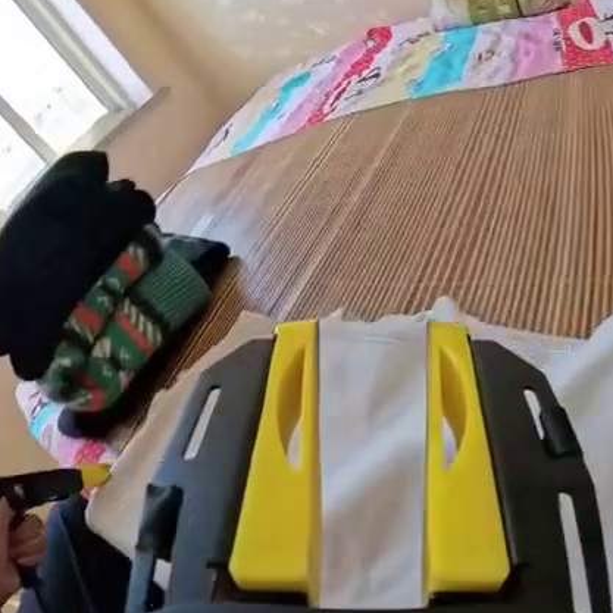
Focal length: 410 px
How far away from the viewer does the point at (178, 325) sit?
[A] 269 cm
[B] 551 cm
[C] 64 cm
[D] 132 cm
C
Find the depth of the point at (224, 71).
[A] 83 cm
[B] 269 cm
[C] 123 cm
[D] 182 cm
D
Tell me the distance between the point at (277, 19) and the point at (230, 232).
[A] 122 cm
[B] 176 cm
A
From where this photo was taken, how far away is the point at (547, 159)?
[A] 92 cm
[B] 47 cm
B
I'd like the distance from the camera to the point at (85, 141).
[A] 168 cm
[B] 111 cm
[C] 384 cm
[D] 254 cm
A
